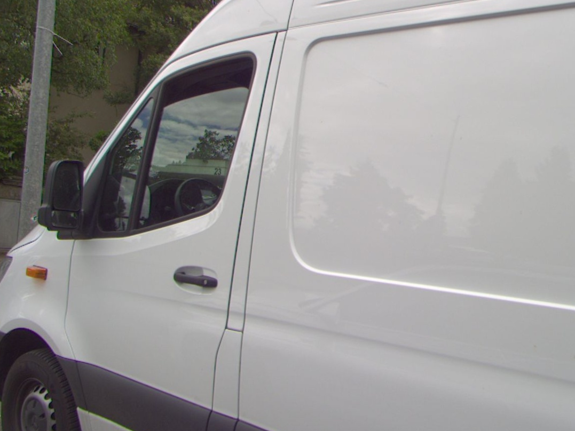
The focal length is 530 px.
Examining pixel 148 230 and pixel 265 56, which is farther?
pixel 148 230

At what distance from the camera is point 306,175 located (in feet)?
5.67

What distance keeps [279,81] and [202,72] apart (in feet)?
1.51

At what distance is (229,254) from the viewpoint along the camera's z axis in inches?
78.5

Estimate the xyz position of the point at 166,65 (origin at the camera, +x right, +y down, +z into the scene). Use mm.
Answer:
(-515, -620, 2416)

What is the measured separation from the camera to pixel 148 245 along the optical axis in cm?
230

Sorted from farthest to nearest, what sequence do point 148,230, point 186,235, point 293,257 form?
point 148,230 → point 186,235 → point 293,257

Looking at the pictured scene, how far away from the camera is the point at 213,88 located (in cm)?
258

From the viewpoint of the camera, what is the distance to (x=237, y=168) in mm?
2010

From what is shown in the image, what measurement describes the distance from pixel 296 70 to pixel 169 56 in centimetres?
72

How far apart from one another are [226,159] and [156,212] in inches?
16.8

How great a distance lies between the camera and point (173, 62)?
236cm

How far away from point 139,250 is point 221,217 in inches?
19.7

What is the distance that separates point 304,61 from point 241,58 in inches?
12.3

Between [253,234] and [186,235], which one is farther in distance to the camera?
[186,235]

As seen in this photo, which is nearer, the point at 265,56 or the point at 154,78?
the point at 265,56

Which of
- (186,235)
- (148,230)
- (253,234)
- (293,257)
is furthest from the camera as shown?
(148,230)

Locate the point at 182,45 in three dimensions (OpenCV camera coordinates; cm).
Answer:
(-44, -70, 237)

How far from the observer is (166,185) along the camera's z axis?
95.6 inches

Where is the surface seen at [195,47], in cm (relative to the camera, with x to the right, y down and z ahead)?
(-38, -67, 232)

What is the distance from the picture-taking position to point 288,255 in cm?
185

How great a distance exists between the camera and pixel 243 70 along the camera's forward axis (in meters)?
2.28

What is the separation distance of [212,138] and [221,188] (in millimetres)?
188
